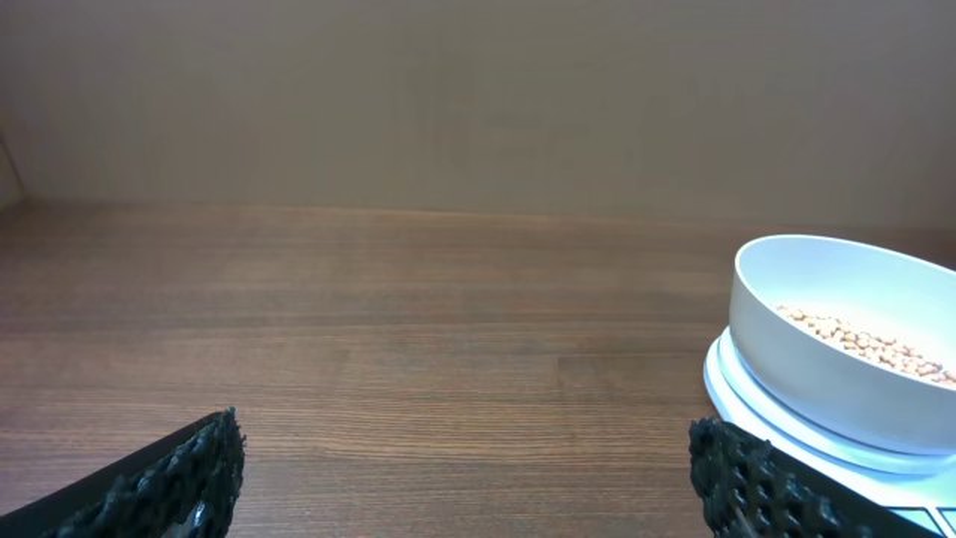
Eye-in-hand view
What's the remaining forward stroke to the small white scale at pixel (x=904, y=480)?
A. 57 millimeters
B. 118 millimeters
B.
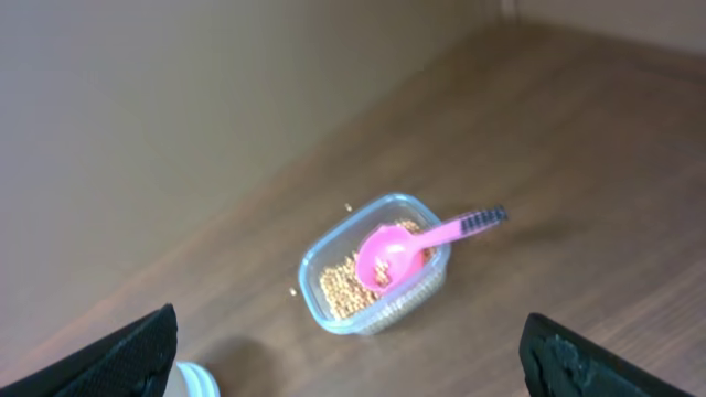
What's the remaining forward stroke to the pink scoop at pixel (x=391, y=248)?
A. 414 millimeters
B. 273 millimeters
B.
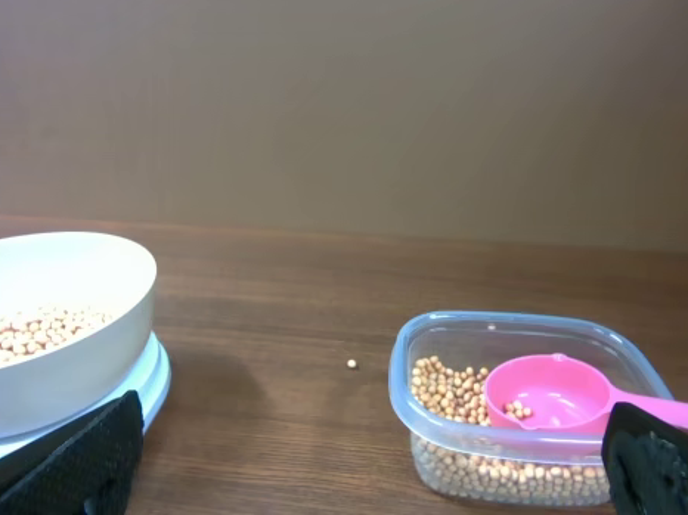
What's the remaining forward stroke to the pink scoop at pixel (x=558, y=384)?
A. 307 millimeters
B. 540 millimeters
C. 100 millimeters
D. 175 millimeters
D.
